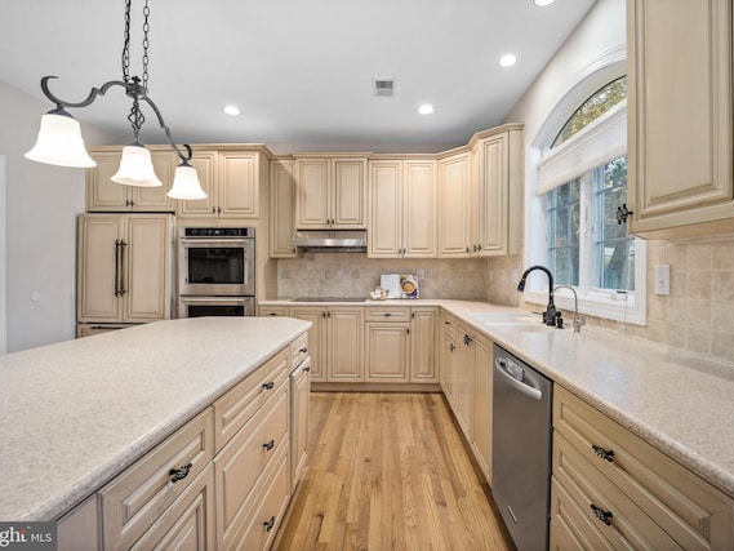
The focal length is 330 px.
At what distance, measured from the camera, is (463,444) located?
235 centimetres

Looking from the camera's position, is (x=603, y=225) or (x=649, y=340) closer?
(x=649, y=340)

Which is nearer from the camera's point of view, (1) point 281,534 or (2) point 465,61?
(1) point 281,534

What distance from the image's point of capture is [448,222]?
3481 millimetres

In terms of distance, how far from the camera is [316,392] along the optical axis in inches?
135

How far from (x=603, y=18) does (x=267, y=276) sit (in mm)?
3319

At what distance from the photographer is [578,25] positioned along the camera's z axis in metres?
1.98

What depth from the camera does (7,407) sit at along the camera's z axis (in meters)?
0.80

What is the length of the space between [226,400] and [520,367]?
1113 mm

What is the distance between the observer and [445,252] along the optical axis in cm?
350

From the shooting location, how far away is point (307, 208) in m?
3.63

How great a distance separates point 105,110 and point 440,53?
316cm

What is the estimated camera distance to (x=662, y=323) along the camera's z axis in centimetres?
137

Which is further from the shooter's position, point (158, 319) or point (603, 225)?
point (158, 319)

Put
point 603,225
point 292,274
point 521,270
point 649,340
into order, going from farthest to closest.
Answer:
1. point 292,274
2. point 521,270
3. point 603,225
4. point 649,340

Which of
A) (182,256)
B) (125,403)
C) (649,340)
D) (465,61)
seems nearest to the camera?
(125,403)

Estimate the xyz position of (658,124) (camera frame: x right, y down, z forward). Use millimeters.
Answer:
(945, -488, 1033)

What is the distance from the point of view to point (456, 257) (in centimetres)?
345

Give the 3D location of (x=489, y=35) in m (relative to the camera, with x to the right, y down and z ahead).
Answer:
(0.80, -1.55, 2.11)

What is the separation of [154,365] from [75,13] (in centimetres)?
235

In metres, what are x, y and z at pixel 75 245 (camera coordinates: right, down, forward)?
(-2.87, -0.29, 3.42)

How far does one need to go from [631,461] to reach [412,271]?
323 cm

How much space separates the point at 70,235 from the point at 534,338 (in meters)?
4.17
